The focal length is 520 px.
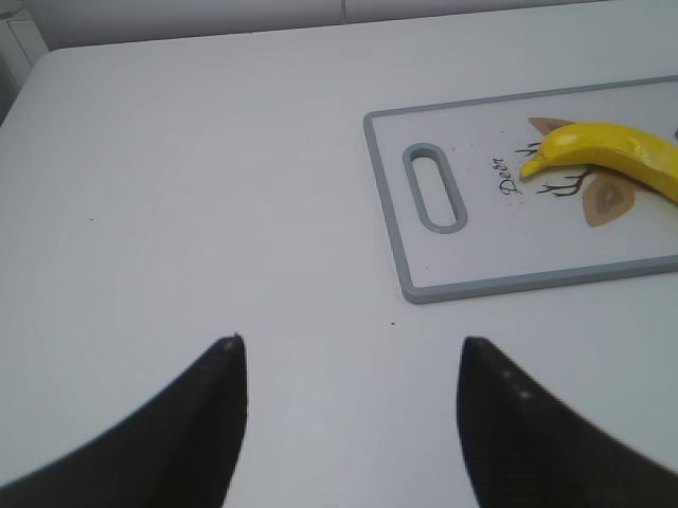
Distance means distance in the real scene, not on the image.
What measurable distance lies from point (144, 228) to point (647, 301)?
41.1cm

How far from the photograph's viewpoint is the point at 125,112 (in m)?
0.57

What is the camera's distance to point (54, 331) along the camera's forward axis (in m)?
0.40

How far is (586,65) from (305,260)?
1.285ft

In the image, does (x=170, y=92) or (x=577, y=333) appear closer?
(x=577, y=333)

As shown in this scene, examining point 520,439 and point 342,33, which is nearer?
point 520,439

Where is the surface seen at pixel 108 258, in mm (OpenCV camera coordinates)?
(-197, 17, 442)

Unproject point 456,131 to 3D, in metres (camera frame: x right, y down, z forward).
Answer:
(0.112, -0.105, 0.510)

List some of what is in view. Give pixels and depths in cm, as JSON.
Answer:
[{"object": "cutting board", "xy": [387, 191], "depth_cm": 46.6}]

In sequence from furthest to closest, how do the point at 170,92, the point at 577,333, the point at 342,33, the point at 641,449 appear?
the point at 342,33
the point at 170,92
the point at 577,333
the point at 641,449

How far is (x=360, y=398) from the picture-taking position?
1.153 ft

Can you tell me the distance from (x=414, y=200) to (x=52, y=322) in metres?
0.31

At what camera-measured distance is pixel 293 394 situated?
0.36 m

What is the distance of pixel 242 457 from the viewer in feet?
1.09

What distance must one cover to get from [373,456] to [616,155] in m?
0.32

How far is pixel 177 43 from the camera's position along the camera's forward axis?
66.0cm

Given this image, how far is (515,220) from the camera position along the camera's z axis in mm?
434

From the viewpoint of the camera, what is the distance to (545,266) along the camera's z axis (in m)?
0.41
